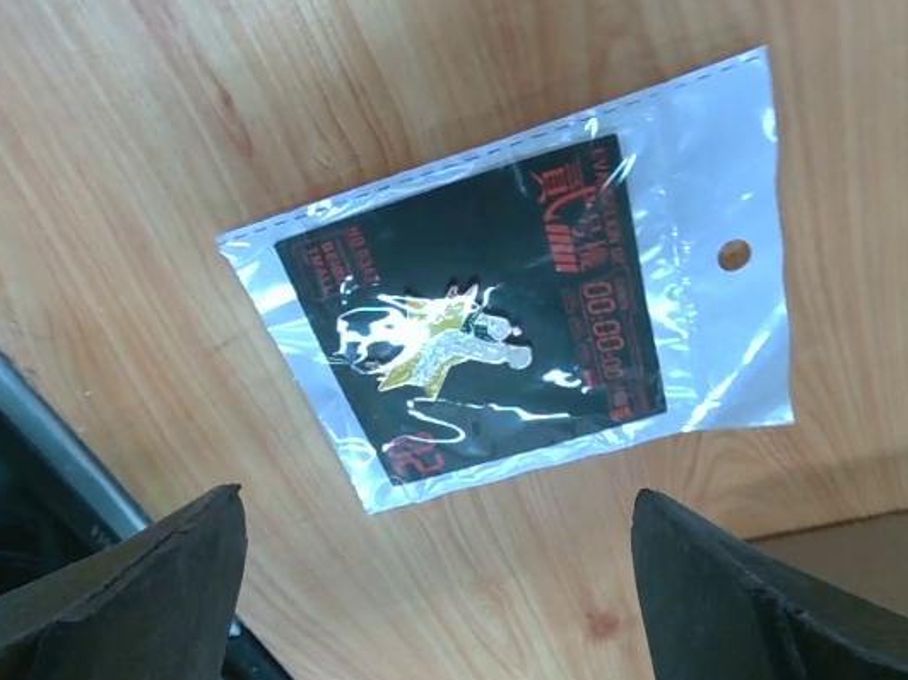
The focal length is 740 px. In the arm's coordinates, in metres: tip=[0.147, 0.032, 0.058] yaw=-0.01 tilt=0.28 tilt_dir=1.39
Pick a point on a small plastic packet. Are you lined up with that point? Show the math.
Small plastic packet: at (518, 301)
Where the gripper would land: (429, 366)
Gap right in the image ≈ 0.022 m
Gap up in the image ≈ 0.018 m
Image right, in the arm's axes = (cos(yaw), sin(yaw)) = (cos(-0.01), sin(-0.01)) = (1.000, -0.010)
Image up, in the arm's axes = (-sin(yaw), cos(yaw)) = (0.010, 1.000)
Move = gap right * image right + gap up * image up = 0.022 * (1.000, -0.010) + 0.018 * (0.010, 1.000) = (0.022, 0.018) m
Target = tip + move = (0.147, 0.032) + (0.022, 0.018) = (0.169, 0.050) m
Length of the move = sqrt(0.022^2 + 0.018^2) = 0.028 m
Lined up (within 0.02 m)? 0.028 >= 0.02, so no
